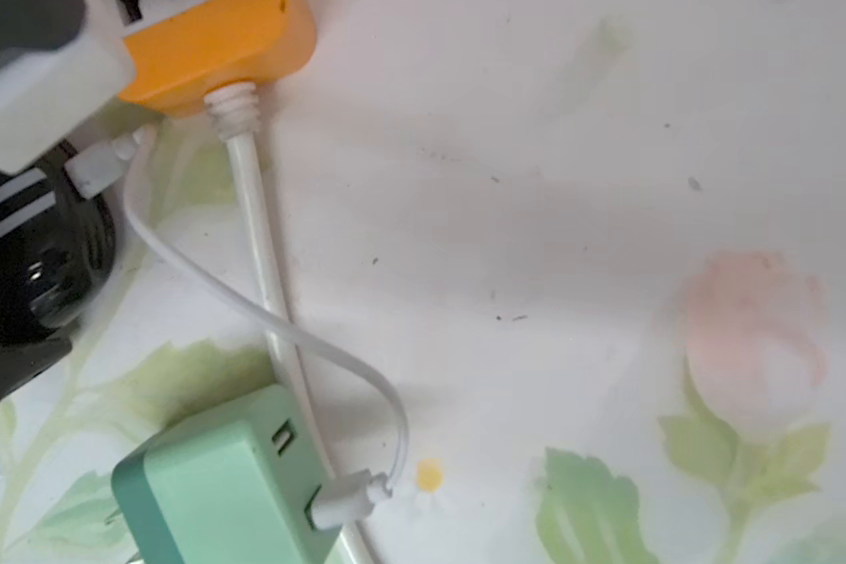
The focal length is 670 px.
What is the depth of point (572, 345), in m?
0.176
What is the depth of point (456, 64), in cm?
17.4
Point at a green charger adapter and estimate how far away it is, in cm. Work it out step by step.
Pixel: (215, 491)
Endpoints: (137, 543), (324, 465)
Size in the image = sqrt((324 - 137)^2 + (543 - 465)^2) = 203 px
True size: about 4.9 cm
Depth = focal length * true size / size in the image = 670 * 4.9 / 203 = 16.2 cm
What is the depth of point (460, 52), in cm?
17.4
